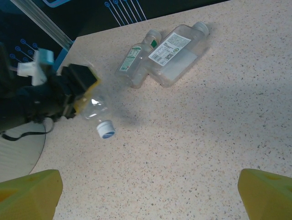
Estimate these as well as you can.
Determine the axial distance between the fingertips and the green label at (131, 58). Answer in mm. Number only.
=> 375
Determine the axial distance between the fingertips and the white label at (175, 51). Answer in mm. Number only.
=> 332
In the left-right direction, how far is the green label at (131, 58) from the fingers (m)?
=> 0.041 to the left
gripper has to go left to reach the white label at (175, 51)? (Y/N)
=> N
